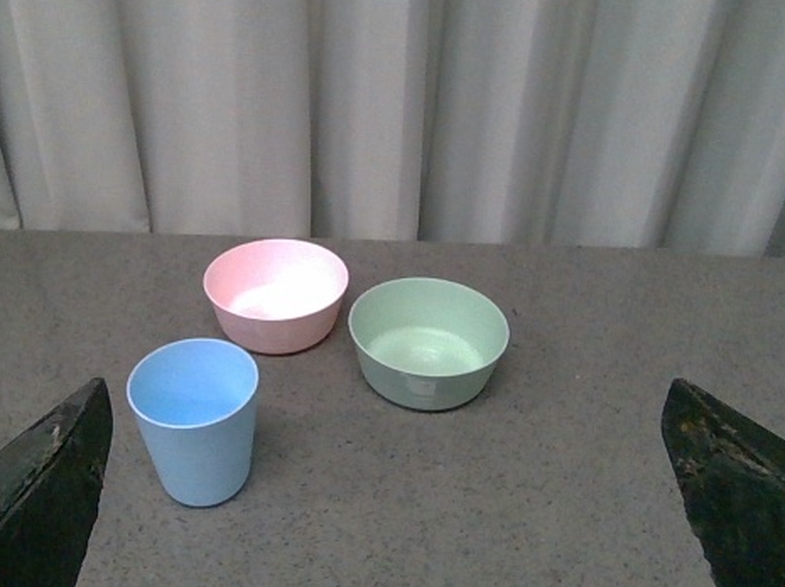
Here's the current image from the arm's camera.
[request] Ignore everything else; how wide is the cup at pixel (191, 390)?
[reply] The width across the cup at pixel (191, 390) works out to 6.5 cm.
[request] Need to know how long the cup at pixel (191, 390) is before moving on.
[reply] Measured end to end, the cup at pixel (191, 390) is approximately 10.1 cm.
